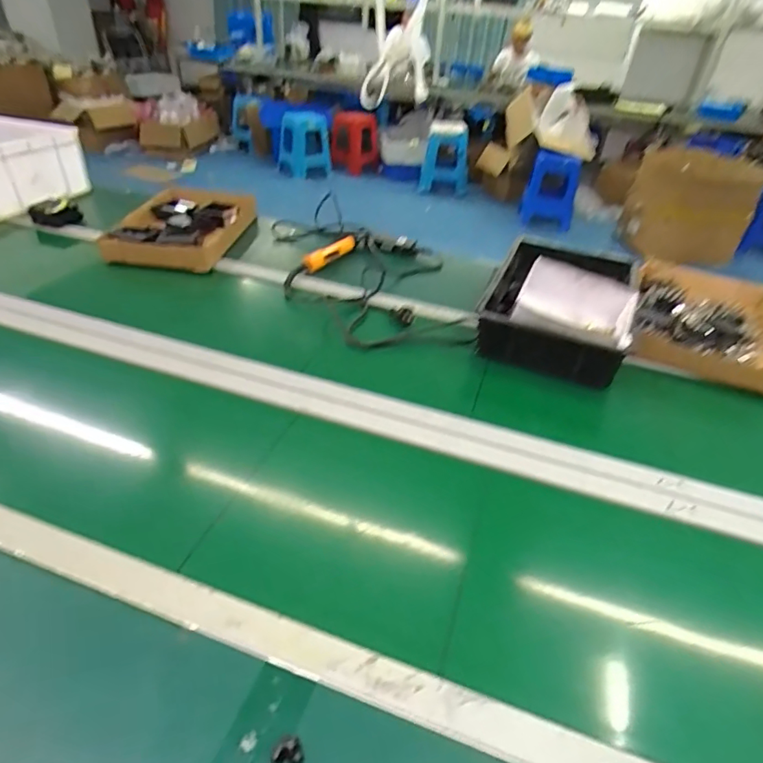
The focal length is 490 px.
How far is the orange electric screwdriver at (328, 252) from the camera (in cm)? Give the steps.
Edge pixels: (303, 268), (355, 238)
Real span across the line of sight ≈ 14.6 cm
Span in pixels = √((355 - 303)² + (268 - 238)²) = 60 px
Distance from the camera = focal length · real span / span in pixels = 490 · 14.6 / 60 = 119.2 cm
